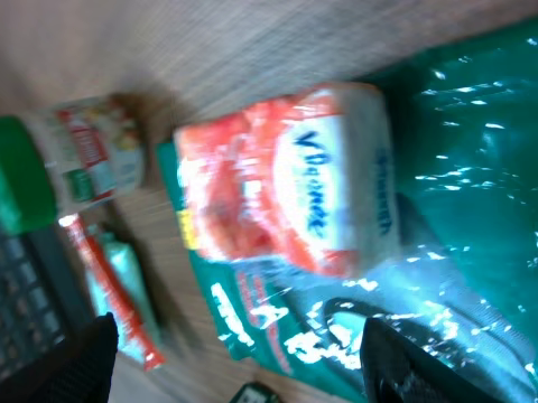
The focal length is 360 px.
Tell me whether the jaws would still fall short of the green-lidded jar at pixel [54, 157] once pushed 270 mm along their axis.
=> No
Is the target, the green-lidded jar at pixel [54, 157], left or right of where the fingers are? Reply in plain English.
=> In this image, the green-lidded jar at pixel [54, 157] sits on the gripper's left.
